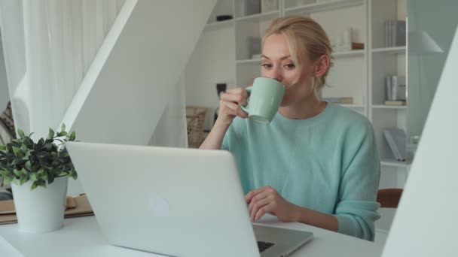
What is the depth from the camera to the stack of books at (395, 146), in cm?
342.2
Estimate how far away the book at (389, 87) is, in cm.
343.8
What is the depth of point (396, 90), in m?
3.42
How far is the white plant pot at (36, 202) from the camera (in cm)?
104.6
